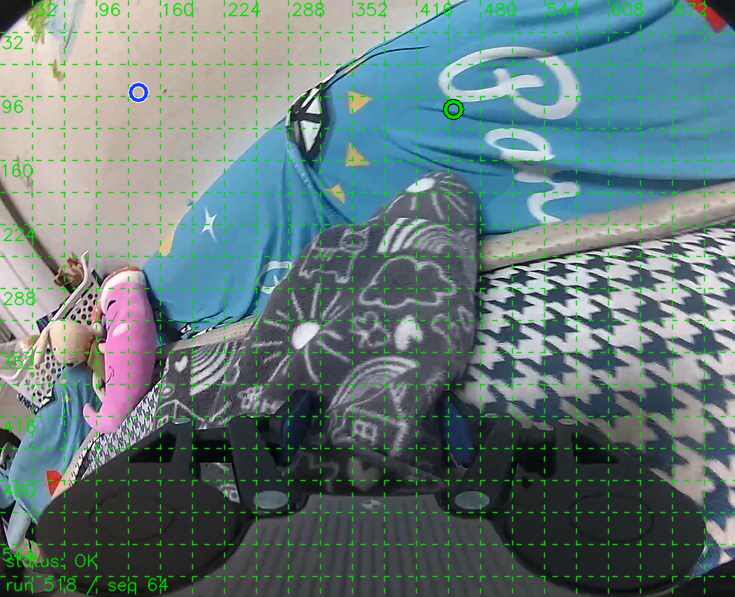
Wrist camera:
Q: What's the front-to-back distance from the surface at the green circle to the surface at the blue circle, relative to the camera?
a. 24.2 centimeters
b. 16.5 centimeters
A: b. 16.5 centimeters
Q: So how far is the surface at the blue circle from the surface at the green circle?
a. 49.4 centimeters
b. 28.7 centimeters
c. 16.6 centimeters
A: a. 49.4 centimeters
